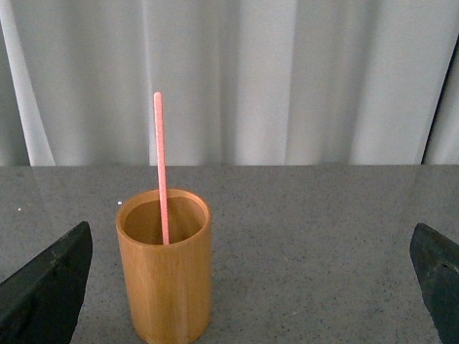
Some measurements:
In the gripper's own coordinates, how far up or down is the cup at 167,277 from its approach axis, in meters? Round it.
Down by 0.19 meters.
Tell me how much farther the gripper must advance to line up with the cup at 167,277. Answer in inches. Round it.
Around 6 inches.
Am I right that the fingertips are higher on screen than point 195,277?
Yes.
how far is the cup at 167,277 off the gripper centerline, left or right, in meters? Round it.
Left by 0.05 meters.
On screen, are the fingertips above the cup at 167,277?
Yes.
